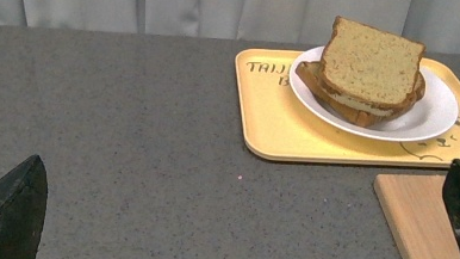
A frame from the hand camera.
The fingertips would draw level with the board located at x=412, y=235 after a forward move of 0.222 meters.
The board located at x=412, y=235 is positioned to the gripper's right.
